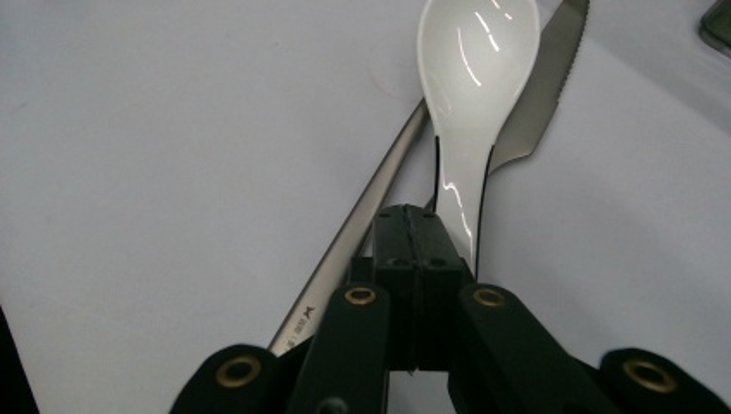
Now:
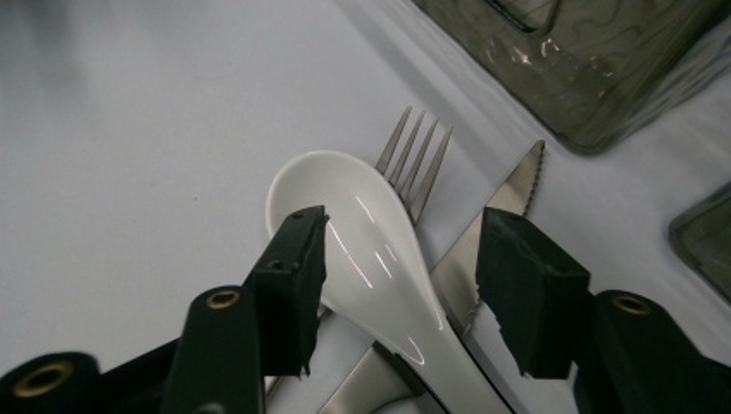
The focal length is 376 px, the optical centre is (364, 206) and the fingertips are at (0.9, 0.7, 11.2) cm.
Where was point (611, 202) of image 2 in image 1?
[648, 13]
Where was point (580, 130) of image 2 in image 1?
out of view
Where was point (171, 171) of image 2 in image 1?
[245, 24]
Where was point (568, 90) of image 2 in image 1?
out of view
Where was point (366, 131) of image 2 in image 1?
out of view
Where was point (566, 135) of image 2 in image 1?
out of view
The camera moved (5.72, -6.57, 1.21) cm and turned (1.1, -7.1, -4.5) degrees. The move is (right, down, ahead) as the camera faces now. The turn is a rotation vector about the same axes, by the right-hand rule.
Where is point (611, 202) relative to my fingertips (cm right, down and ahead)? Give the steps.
In image 1: (648, 13)
Lens distortion: small
Without the rotation = (648, 13) rotated by (-1.1, 7.1, 4.5) degrees = (742, 28)
Disparity in y = 28 - 202 = -174 px
Pixels from centre = 28 - 206 = -178 px
Depth = (focal length * move down - pixels from centre * move ahead) / disparity = (376 * (-6.57) - (-178) * 1.21) / (-174) = (-2470.32 - (-215.38)) / (-174) = -2254.94 / (-174) = 13.0 cm
Right of the camera = (x - centre x) * depth / focal length = (611 - 364) * 13.0 / 376 = 8.5 cm
Down from the camera = (y - centre y) * depth / focal length = (202 - 206) * 13.0 / 376 = -0.1 cm
Offset = (right, down, depth) - fingertips = (8.5, -0.1, 13.0) - (0.9, 0.7, 11.2) = (7.6, -0.8, 1.8) cm
Would closing now pinch that exact spot? no
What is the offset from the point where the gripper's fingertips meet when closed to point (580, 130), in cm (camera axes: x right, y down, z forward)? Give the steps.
In image 1: out of view, so can't triangulate
Depth by eye ≈ 12.9 cm
Right of the camera = (x - centre x) * depth / focal length = (580 - 364) * 12.9 / 376 = 7.4 cm
Down from the camera = (y - centre y) * depth / focal length = (130 - 206) * 12.9 / 376 = -2.6 cm
Offset = (right, down, depth) - fingertips = (7.4, -2.6, 12.9) - (0.9, 0.7, 11.2) = (6.5, -3.3, 1.7) cm
Would closing now pinch that exact spot? no
